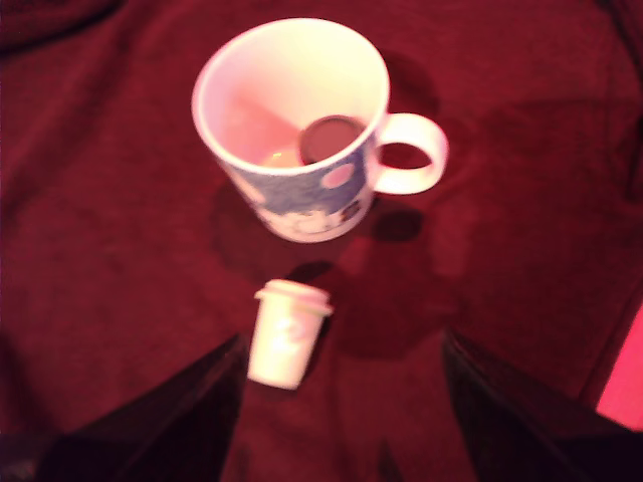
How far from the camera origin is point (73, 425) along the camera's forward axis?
222 millimetres

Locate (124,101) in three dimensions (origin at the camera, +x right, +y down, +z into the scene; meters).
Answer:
(-0.134, -0.096, 0.304)

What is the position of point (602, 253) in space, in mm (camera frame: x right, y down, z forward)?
(139, 4, 228)

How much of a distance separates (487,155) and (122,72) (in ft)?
0.81

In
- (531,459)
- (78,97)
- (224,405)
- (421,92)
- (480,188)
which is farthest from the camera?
(78,97)

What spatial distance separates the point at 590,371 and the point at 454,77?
0.599 ft

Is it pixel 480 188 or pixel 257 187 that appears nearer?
pixel 257 187

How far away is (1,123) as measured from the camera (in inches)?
12.10

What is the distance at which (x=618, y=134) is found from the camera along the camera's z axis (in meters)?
0.25

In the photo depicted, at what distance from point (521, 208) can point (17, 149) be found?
1.018ft

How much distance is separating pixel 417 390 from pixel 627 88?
21.1 cm

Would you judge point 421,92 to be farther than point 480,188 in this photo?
Yes

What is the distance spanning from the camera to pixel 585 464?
6.5 cm

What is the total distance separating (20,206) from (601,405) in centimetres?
33.0

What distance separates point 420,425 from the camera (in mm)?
206

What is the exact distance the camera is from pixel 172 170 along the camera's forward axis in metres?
0.28

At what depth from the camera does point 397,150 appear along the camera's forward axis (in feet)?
0.87

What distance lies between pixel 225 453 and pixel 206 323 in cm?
13.3

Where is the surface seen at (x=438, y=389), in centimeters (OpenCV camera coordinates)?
(5.3, 6.7, 21.2)

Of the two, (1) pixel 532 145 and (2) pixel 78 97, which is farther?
(2) pixel 78 97

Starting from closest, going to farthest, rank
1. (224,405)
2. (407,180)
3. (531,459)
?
(531,459) < (224,405) < (407,180)

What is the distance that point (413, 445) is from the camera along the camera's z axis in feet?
0.67

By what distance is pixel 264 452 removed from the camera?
0.21 metres
